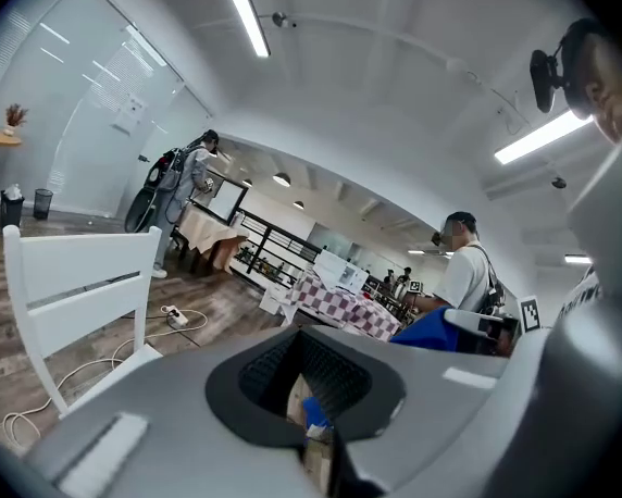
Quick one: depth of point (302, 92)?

234.2 cm

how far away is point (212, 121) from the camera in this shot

233.6 cm

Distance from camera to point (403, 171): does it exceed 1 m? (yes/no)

Yes

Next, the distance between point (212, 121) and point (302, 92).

180.9 cm

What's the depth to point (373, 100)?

222.4 cm

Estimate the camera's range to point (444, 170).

230.7 cm

